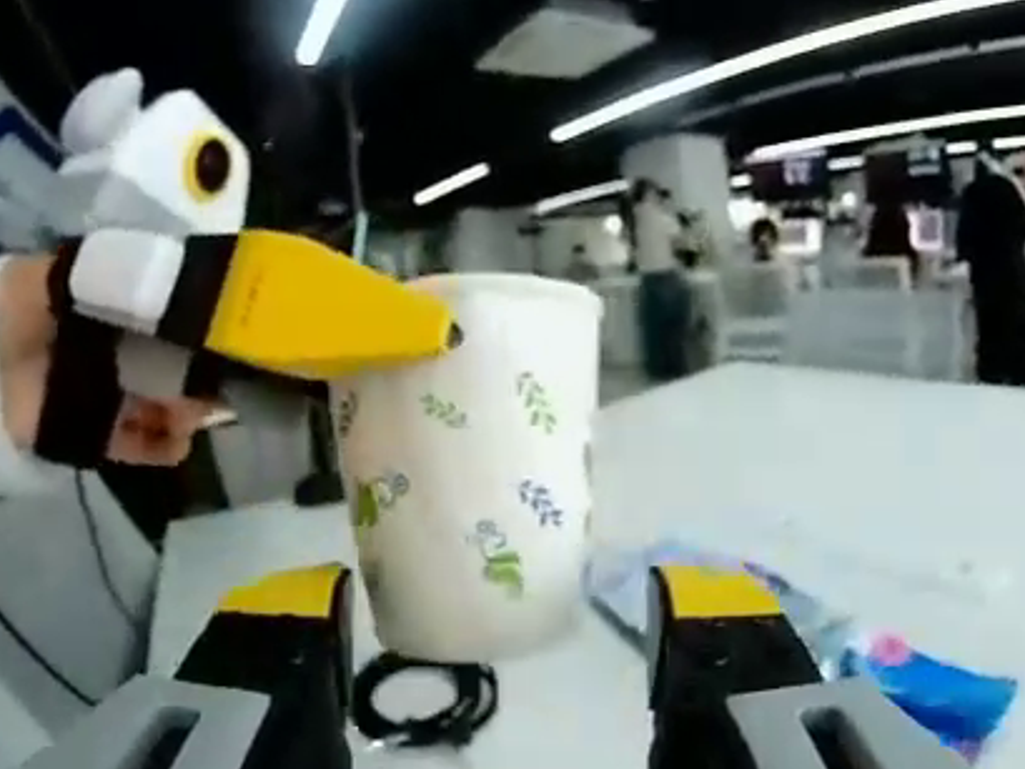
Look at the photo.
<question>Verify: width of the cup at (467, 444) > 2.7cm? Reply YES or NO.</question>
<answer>YES</answer>
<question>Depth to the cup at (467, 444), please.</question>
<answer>10.4cm</answer>
